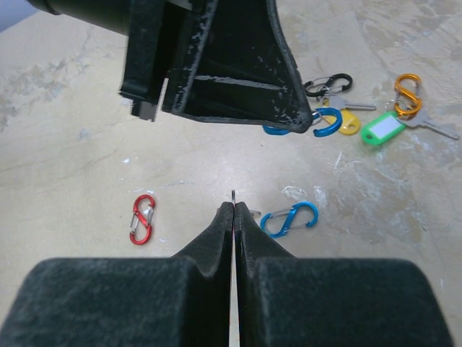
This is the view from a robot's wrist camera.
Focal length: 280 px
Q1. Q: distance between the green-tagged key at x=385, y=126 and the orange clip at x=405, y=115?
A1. The distance separating the green-tagged key at x=385, y=126 and the orange clip at x=405, y=115 is roughly 2.2 centimetres.

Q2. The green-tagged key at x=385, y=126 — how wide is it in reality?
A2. The green-tagged key at x=385, y=126 is approximately 2.2 centimetres in width.

